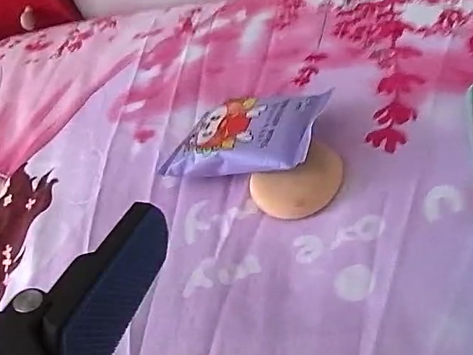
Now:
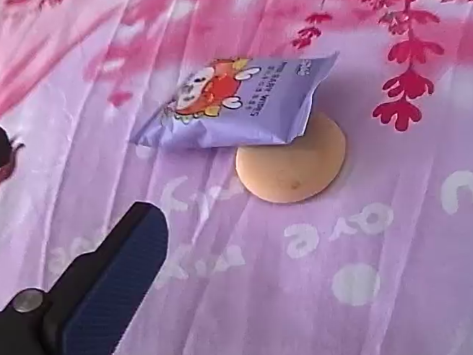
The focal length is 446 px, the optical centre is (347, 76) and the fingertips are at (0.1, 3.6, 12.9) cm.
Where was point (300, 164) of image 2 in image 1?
[304, 185]
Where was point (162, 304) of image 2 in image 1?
[191, 309]
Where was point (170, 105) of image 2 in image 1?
[191, 140]
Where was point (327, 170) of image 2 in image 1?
[327, 190]
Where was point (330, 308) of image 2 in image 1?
[333, 304]
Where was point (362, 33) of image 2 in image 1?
[354, 69]
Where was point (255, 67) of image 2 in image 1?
[263, 105]
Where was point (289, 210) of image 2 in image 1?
[297, 224]
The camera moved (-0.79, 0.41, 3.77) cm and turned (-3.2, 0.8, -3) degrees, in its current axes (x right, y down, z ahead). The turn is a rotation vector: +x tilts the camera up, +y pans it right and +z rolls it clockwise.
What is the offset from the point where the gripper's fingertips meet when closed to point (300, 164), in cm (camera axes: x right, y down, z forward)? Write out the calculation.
In image 1: (304, 185)
Lens distortion: small
With the camera's turn undone = (304, 185) rotated by (3.2, -0.8, 3) degrees = (293, 157)
Shift in x = 293 − 300 = -7 px, too small to triangulate
Depth ≈ 19.5 cm
Right of the camera = (x − centre x) × depth ÷ focal length = (300 − 347) × 19.5 ÷ 446 = -2.1 cm
Down from the camera = (y − centre y) × depth ÷ focal length = (164 − 76) × 19.5 ÷ 446 = 3.8 cm
Offset = (right, down, depth) − fingertips = (-2.1, 3.8, 19.5) − (0.1, 3.6, 12.9) = (-2.2, 0.2, 6.6) cm
Between the fingers? no
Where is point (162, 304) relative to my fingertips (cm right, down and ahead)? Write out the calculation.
In image 1: (191, 309)
Lens distortion: significant, but it mostly cancels in the depth
With the camera's turn undone = (191, 309) rotated by (3.2, -0.8, 3) degrees = (177, 271)
Shift in y = 271 − 304 = -33 px
Pixels from centre = 271 − 76 = 195 px
Depth = (focal length × move down − pixels from centre × move ahead) ÷ shift = (446 × 0.41 − 195 × 3.77) ÷ (-33) = (182.86 − 735.15) ÷ (-33) = -552.29 ÷ (-33) = 16.7 cm
Right of the camera ≈ -8.2 cm
Down from the camera ≈ 10.1 cm
Offset = (right, down, depth) − fingertips = (-8.2, 10.1, 16.7) − (0.1, 3.6, 12.9) = (-8.3, 6.5, 3.8) cm
Between the fingers? no
